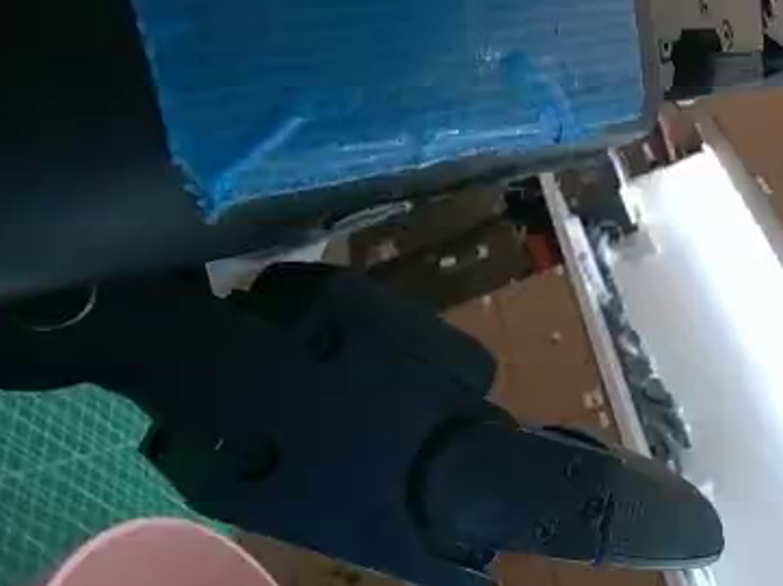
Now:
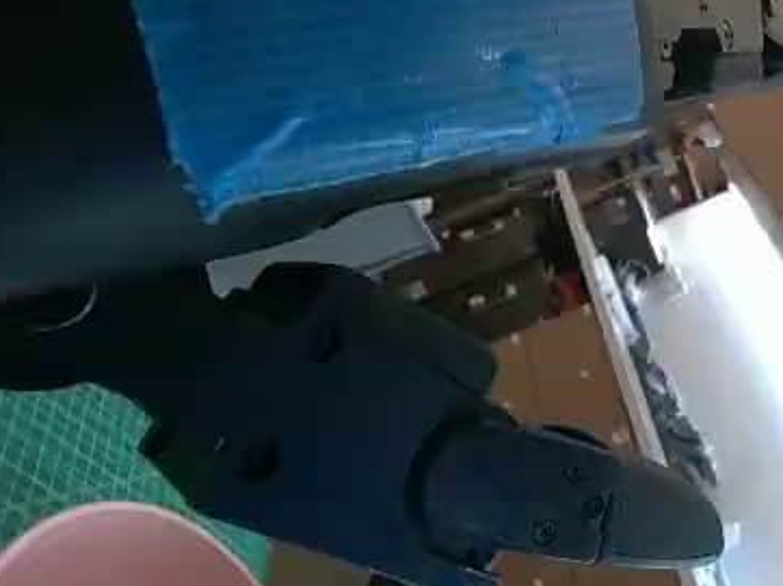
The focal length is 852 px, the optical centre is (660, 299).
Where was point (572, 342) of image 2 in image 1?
[545, 305]
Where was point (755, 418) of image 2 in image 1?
[729, 381]
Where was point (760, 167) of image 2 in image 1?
[734, 127]
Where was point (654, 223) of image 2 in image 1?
[627, 183]
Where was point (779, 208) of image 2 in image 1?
[753, 169]
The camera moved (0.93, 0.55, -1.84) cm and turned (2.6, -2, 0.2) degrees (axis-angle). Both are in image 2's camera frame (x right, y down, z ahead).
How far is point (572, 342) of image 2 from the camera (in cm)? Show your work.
Match in image 1: (545, 305)
Lens distortion: small
Corrected for the turn = (545, 305) rotated by (-2.6, 2, -0.2) degrees = (575, 344)
Shift in x = 575 - 572 = 3 px, too small to triangulate
Estimated depth ~ 300.1 cm
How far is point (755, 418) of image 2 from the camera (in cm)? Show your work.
Match in image 1: (729, 381)
Lens distortion: small
Corrected for the turn = (729, 381) rotated by (-2.6, 2, -0.2) degrees = (760, 420)
Shift in x = 760 - 755 = 5 px, too small to triangulate
Estimated depth ~ 291.9 cm
